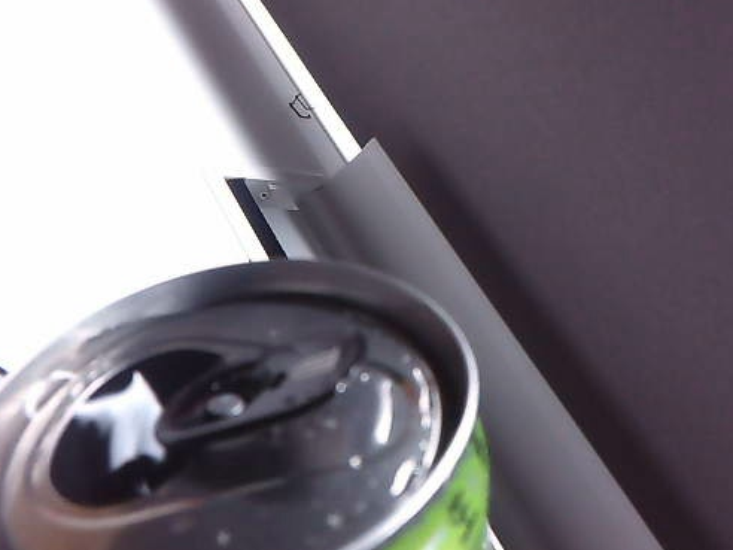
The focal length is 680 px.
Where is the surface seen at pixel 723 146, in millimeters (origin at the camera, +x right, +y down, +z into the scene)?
(183, -66, 357)

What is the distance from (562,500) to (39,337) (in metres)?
0.279

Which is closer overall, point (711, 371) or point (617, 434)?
point (711, 371)

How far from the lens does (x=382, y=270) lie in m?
0.439

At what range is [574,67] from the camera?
40.5cm

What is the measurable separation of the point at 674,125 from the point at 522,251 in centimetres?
10.9

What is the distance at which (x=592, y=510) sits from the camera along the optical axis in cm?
36.7

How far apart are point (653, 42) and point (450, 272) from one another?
168 millimetres

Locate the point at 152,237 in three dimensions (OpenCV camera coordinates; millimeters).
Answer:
(-108, -19, 340)

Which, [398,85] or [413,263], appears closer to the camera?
[413,263]

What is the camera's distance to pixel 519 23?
0.427 metres

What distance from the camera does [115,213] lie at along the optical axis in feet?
1.096

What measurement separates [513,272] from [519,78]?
0.397 ft

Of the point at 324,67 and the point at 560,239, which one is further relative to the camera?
the point at 324,67

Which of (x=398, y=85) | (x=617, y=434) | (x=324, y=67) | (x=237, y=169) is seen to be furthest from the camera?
(x=324, y=67)

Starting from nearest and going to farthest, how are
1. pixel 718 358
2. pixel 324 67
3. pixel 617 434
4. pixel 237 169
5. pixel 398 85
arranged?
pixel 718 358, pixel 617 434, pixel 237 169, pixel 398 85, pixel 324 67

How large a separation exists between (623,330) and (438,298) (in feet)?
0.349

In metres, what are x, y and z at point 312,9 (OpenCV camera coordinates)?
(-0.043, -0.211, 0.538)

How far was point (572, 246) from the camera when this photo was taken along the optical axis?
406mm

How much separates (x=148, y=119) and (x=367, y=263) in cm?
16.4

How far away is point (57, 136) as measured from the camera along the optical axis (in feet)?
1.129

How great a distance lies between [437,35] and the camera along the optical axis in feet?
1.521

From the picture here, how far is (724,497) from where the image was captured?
0.357m
